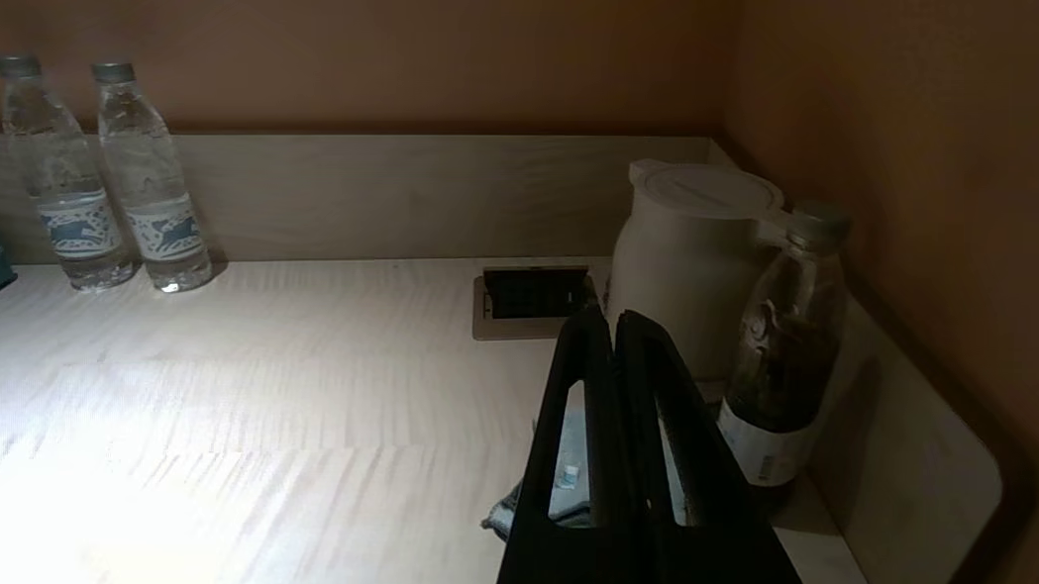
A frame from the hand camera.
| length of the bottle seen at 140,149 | 229 mm |
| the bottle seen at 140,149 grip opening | 65 mm |
